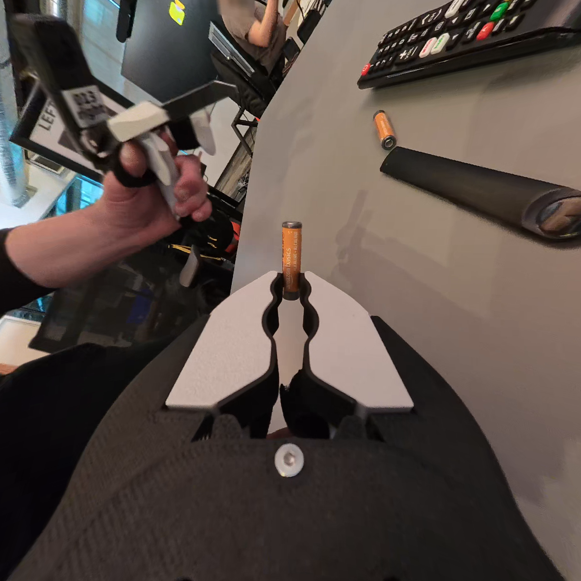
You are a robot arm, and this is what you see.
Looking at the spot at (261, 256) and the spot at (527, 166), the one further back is the spot at (261, 256).
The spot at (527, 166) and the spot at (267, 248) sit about 24 centimeters from each other.
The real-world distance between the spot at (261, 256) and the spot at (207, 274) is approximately 43 centimeters.
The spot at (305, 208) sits 26 centimeters from the camera.
